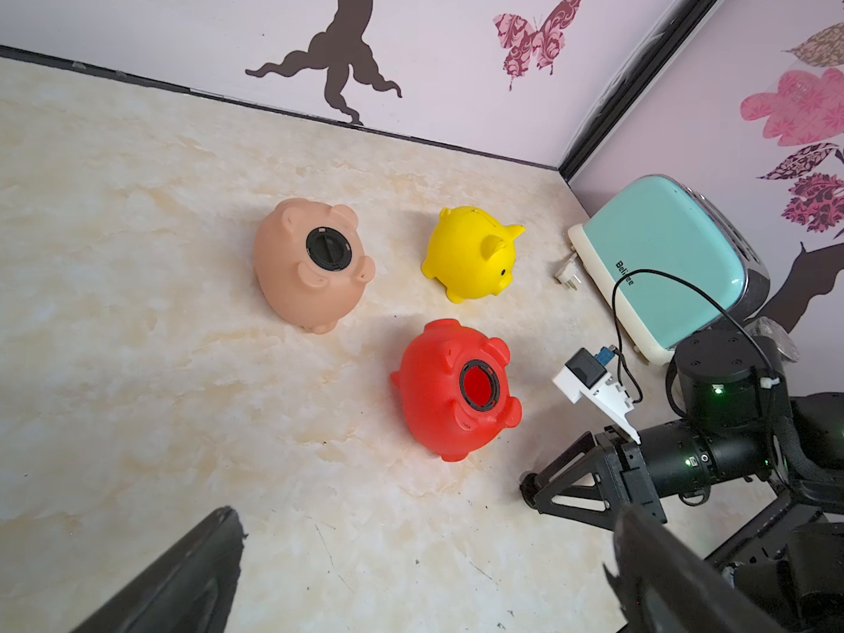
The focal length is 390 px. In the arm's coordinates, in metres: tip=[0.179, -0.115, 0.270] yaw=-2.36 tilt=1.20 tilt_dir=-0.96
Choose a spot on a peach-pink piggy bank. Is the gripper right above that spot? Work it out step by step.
Peach-pink piggy bank: at (315, 269)
Spot straight below the gripper: (277, 614)
Error right in the image: about -0.030 m, ignoring height (the point only appears right of the landing spot because of the viewpoint)
Error up in the image: about 0.223 m
Image right, in the arm's axes = (cos(yaw), sin(yaw)) = (cos(-2.36), sin(-2.36)) = (-0.710, -0.704)
Image up, in the arm's axes = (-sin(yaw), cos(yaw)) = (0.704, -0.710)
Move = error right * image right + error up * image up = -0.030 * (-0.710, -0.704) + 0.223 * (0.704, -0.710) = (0.178, -0.137) m
Target = tip + move = (0.179, -0.115) + (0.178, -0.137) = (0.357, -0.252) m
Distance to move = sqrt(0.178^2 + (-0.137)^2) = 0.225 m
Lined up (within 0.02 m)? 0.225 >= 0.02, so no
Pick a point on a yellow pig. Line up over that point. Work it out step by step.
Yellow pig: at (472, 254)
Spot straight below the gripper: (277, 614)
Error right in the image: about 0.144 m
Error up in the image: about 0.327 m
Image right, in the arm's axes = (cos(yaw), sin(yaw)) = (cos(-2.36), sin(-2.36)) = (-0.710, -0.704)
Image up, in the arm's axes = (-sin(yaw), cos(yaw)) = (0.704, -0.710)
Move = error right * image right + error up * image up = 0.144 * (-0.710, -0.704) + 0.327 * (0.704, -0.710) = (0.128, -0.334) m
Target = tip + move = (0.179, -0.115) + (0.128, -0.334) = (0.307, -0.449) m
Distance to move = sqrt(0.128^2 + (-0.334)^2) = 0.358 m
Lined up already (within 0.02 m)? 0.358 >= 0.02, so no
